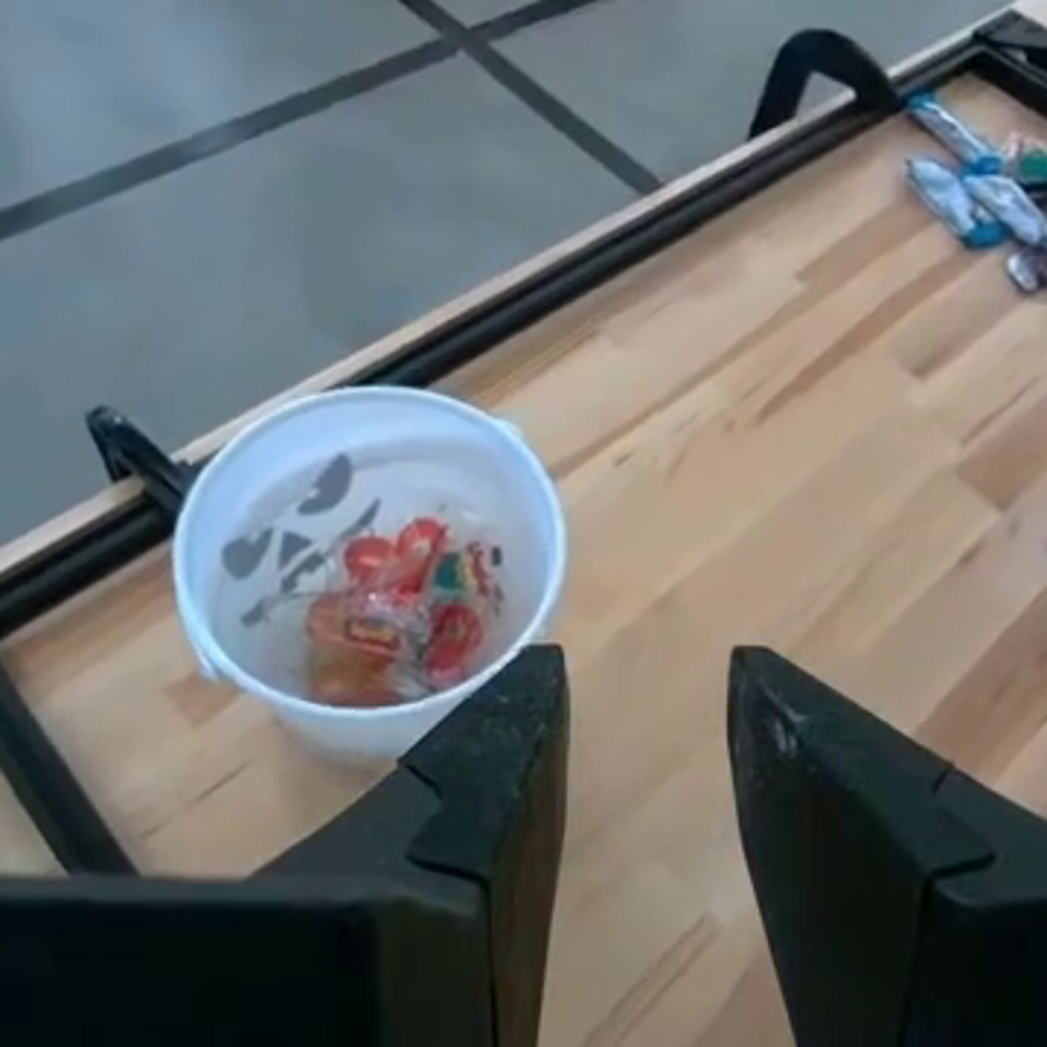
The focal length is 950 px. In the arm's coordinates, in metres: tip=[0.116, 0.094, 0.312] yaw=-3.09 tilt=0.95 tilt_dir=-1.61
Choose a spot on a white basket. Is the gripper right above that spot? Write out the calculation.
White basket: pixel (394, 449)
Spot straight below the gripper: (504, 1028)
Gap right in the picture ≈ -0.063 m
Gap up in the picture ≈ 0.222 m
Picture right, in the arm's axes = (cos(yaw), sin(yaw)) = (cos(-3.09), sin(-3.09)) = (-0.999, -0.052)
Picture up, in the arm's axes = (-sin(yaw), cos(yaw)) = (0.052, -0.999)
Move = gap right × picture right + gap up × picture up = -0.063 × (-0.999, -0.052) + 0.222 × (0.052, -0.999) = (0.074, -0.219) m
Goal = tip + move = (0.116, 0.094) + (0.074, -0.219) = (0.190, -0.125) m
Distance to move = √(0.074² + (-0.219)²) = 0.231 m
Lined up (within 0.02 m)? 0.231 ≥ 0.02, so no
